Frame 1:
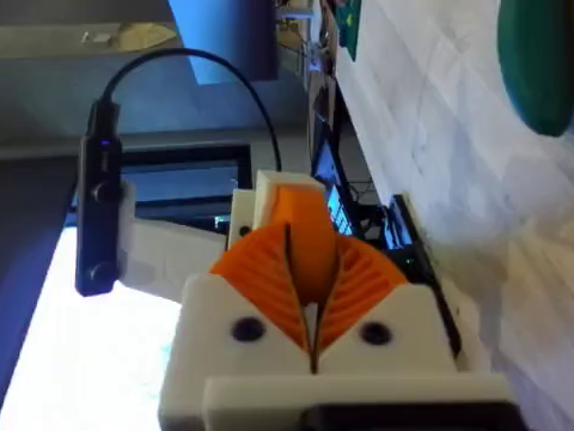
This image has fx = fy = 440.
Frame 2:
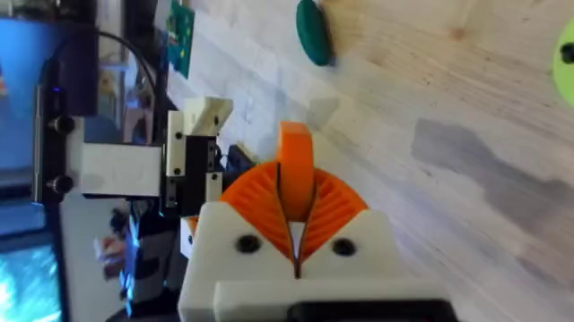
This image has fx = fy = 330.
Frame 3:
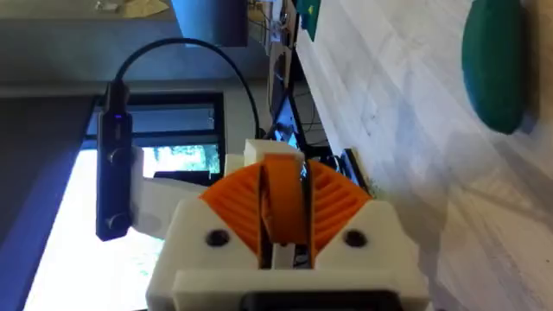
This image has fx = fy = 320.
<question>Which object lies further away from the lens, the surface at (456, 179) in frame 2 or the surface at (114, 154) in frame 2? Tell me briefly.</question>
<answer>The surface at (114, 154) in frame 2 is the more distant one.</answer>
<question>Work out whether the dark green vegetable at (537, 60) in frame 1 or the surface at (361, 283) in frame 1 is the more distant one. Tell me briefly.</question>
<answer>The dark green vegetable at (537, 60) in frame 1 is more distant.</answer>
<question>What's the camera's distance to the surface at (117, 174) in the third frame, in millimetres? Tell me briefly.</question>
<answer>Its depth is about 299 mm.</answer>
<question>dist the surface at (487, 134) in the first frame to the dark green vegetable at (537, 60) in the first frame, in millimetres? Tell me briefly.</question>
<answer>Just about 101 mm.</answer>
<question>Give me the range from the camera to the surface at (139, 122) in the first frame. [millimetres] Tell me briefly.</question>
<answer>Depth: 3629 mm.</answer>
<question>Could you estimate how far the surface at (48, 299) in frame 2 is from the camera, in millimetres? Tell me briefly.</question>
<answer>About 2475 mm from the camera.</answer>
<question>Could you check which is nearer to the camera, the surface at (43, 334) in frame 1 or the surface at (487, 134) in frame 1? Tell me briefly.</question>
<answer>It's the surface at (487, 134) in frame 1.</answer>
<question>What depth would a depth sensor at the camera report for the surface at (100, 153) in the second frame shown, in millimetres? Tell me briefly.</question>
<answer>360 mm or so.</answer>
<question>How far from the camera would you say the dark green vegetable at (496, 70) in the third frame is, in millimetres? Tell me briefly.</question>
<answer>About 190 mm.</answer>
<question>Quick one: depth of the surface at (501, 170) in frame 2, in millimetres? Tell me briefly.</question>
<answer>It's about 275 mm away.</answer>
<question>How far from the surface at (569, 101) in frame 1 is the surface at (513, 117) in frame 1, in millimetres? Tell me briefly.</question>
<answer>They're about 66 mm apart.</answer>
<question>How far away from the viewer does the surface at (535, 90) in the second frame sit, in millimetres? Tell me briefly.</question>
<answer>I'd estimate 252 mm.</answer>
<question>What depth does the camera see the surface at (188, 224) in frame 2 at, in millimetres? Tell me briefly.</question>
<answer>Its depth is about 372 mm.</answer>
